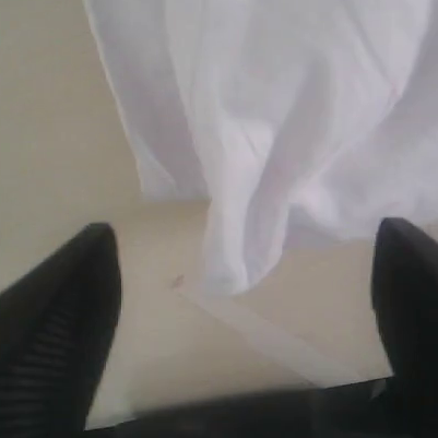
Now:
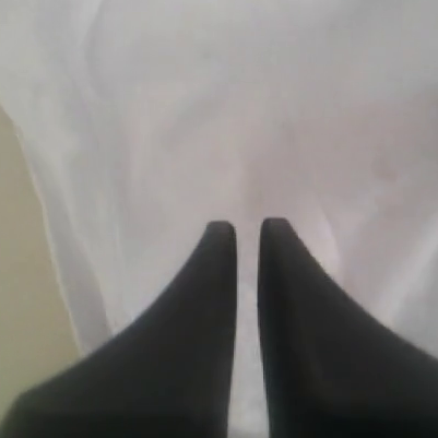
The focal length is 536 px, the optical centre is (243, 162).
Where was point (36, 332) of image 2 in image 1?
out of view
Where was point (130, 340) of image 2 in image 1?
on the gripper
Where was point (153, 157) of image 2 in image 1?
out of view
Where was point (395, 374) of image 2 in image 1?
on the gripper
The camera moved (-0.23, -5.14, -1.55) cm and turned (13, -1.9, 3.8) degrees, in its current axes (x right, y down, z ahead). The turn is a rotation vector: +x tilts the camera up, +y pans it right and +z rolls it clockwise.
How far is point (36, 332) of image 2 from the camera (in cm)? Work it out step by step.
In image 1: out of view, so can't triangulate
Depth ≈ 24.6 cm
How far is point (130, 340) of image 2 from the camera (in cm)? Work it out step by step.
In image 1: it moves with the camera, so can't triangulate
Depth ≈ 7.5 cm
